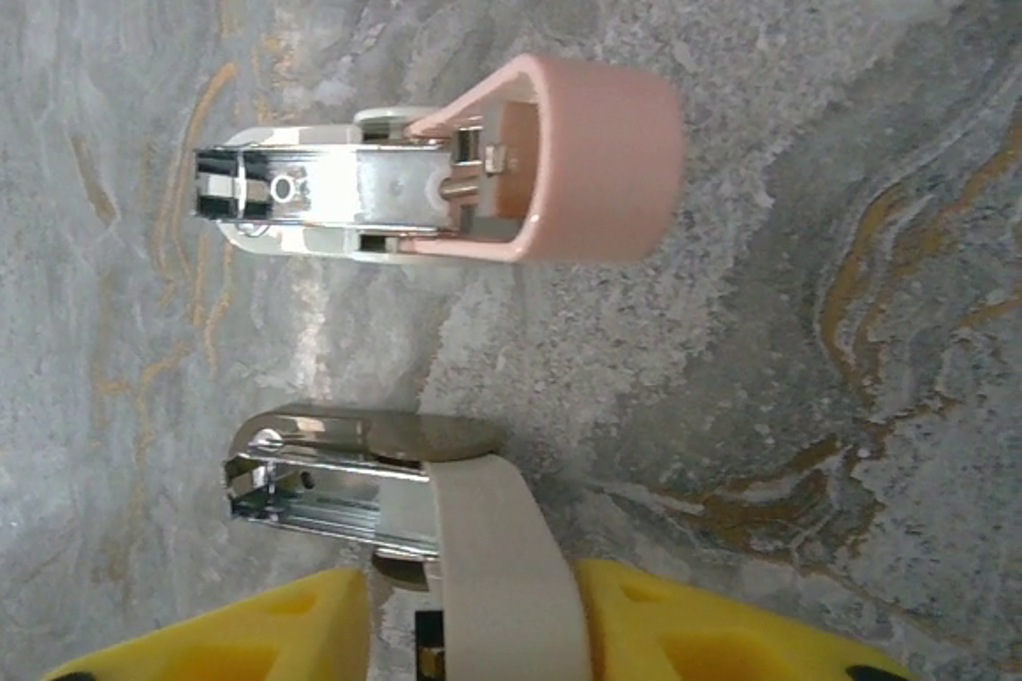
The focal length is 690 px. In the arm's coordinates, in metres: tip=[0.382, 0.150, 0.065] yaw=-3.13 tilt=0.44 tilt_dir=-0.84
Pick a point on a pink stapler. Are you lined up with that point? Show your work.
Pink stapler: pixel (554, 162)
Where the gripper would land: (469, 595)
Gap right in the image ≈ 0.015 m
Gap up in the image ≈ 0.055 m
Image right, in the arm's axes = (cos(yaw), sin(yaw)) = (cos(-3.13), sin(-3.13)) = (-1.000, -0.012)
Image up, in the arm's axes = (-sin(yaw), cos(yaw)) = (0.012, -1.000)
Move = gap right × image right + gap up × image up = 0.015 × (-1.000, -0.012) + 0.055 × (0.012, -1.000) = (-0.014, -0.055) m
New position = tip + move = (0.382, 0.150) + (-0.014, -0.055) = (0.368, 0.095) m
Distance to move = √((-0.014)² + (-0.055)²) = 0.057 m
Lined up (within 0.02 m)? 0.057 ≥ 0.02, so no
